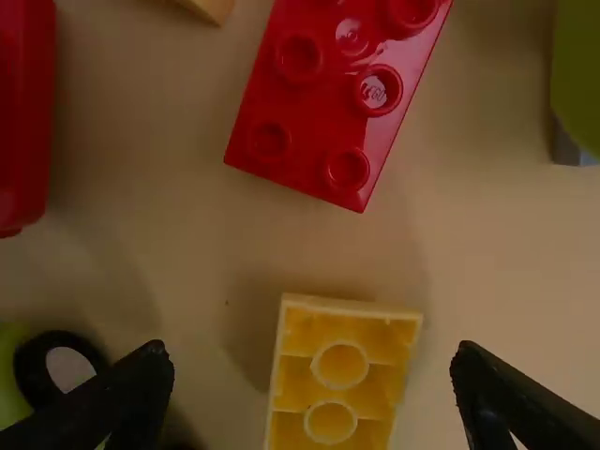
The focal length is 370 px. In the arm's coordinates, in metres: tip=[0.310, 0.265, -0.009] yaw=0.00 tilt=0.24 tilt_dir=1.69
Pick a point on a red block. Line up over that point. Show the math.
Red block: pixel (337, 88)
Going straight down, the gripper lands at: (309, 361)
Error right in the picture ≈ 0.006 m
Error up in the picture ≈ 0.065 m
Picture right, in the arm's axes = (cos(yaw), sin(yaw)) = (cos(0.00), sin(0.00)) = (1.000, 0.000)
Picture up, in the arm's axes = (-sin(yaw), cos(yaw)) = (0.000, 1.000)
Move = error right × picture right + error up × picture up = 0.006 × (1.000, 0.000) + 0.065 × (0.000, 1.000) = (0.006, 0.065) m
Goal = tip + move = (0.310, 0.265) + (0.006, 0.065) = (0.316, 0.330) m
Distance to move = √(0.006² + 0.065²) = 0.065 m
Lined up to begin with (within 0.02 m)? 0.065 ≥ 0.02, so no
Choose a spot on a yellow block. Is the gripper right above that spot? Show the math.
Yellow block: pixel (337, 376)
Going straight down, the gripper lands at: (309, 361)
Error right in the picture ≈ 0.007 m
Error up in the picture ≈ -0.001 m
Picture right, in the arm's axes = (cos(yaw), sin(yaw)) = (cos(0.00), sin(0.00)) = (1.000, 0.000)
Picture up, in the arm's axes = (-sin(yaw), cos(yaw)) = (0.000, 1.000)
Move = error right × picture right + error up × picture up = 0.007 × (1.000, 0.000) + (-0.001) × (0.000, 1.000) = (0.007, -0.001) m
Goal = tip + move = (0.310, 0.265) + (0.007, -0.001) = (0.317, 0.264) m
Distance to move = √(0.007² + (-0.001)²) = 0.007 m
Lined up (within 0.02 m)? 0.007 < 0.02, so yes
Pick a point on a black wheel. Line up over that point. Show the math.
Black wheel: pixel (67, 367)
Going straight down, the gripper lands at: (309, 361)
Error right in the picture ≈ -0.062 m
Error up in the picture ≈ 0.000 m
Picture right, in the arm's axes = (cos(yaw), sin(yaw)) = (cos(0.00), sin(0.00)) = (1.000, 0.000)
Picture up, in the arm's axes = (-sin(yaw), cos(yaw)) = (0.000, 1.000)
Move = error right × picture right + error up × picture up = -0.062 × (1.000, 0.000) + 0.000 × (0.000, 1.000) = (-0.062, 0.000) m
Goal = tip + move = (0.310, 0.265) + (-0.062, 0.000) = (0.248, 0.265) m
Distance to move = √((-0.062)² + 0.000²) = 0.062 m
Lined up to begin with (within 0.02 m)? 0.062 ≥ 0.02, so no
